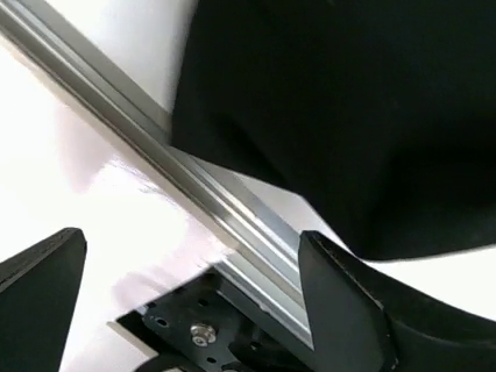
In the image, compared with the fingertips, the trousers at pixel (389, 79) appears higher.
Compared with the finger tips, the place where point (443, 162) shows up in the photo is higher.
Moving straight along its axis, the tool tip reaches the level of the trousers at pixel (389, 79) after 0.038 metres.
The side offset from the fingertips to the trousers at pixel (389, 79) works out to 0.064 metres to the right.
